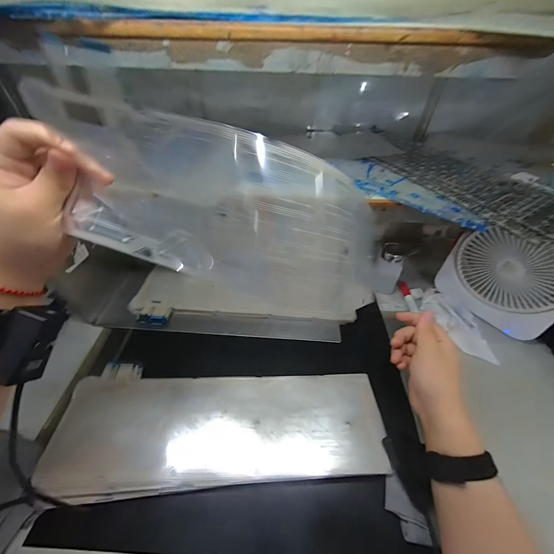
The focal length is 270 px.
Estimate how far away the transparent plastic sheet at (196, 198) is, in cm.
21.7
